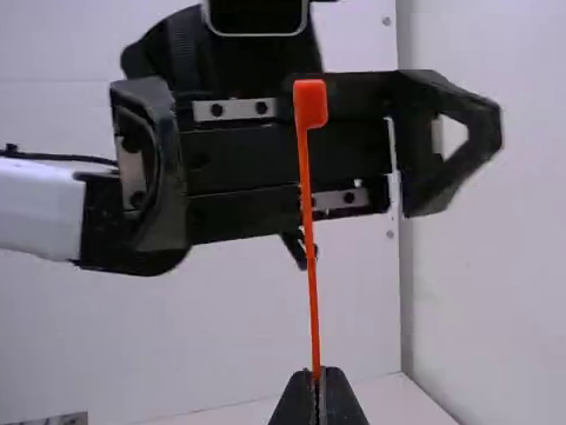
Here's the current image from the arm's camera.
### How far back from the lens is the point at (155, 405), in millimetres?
856 millimetres.

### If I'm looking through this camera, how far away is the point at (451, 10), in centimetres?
76.8 centimetres.

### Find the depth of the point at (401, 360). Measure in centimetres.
96.9 centimetres.

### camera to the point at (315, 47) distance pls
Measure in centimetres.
22.0 centimetres.

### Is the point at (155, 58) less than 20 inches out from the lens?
Yes.

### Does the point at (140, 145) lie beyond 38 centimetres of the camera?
No.

